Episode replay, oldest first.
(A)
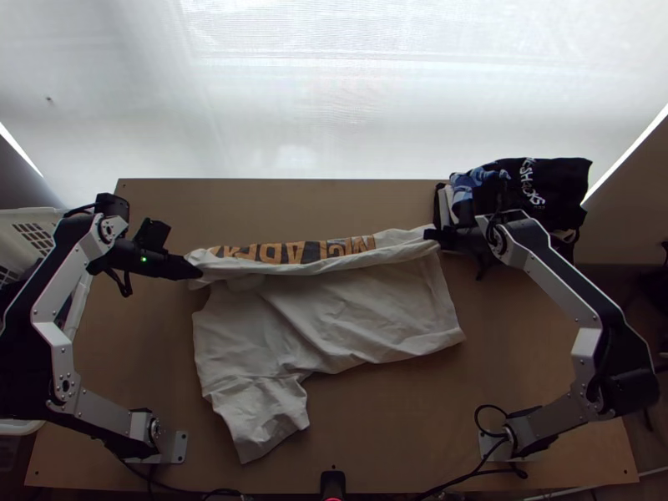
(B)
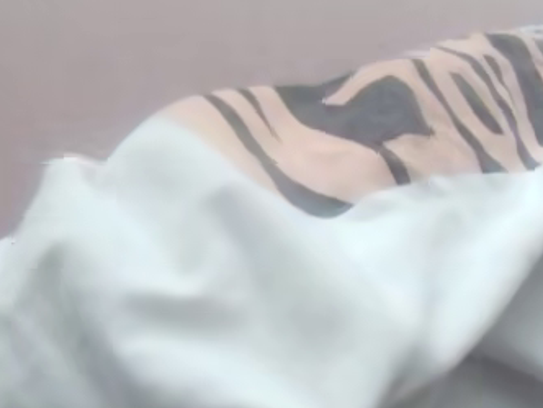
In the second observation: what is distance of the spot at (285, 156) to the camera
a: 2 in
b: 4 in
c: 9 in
c
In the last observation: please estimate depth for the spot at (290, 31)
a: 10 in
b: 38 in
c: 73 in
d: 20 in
a
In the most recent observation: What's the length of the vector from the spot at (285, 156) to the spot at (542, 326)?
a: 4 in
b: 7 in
b
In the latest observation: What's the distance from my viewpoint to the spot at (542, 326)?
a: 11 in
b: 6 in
a
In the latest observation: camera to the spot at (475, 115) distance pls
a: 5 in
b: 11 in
b
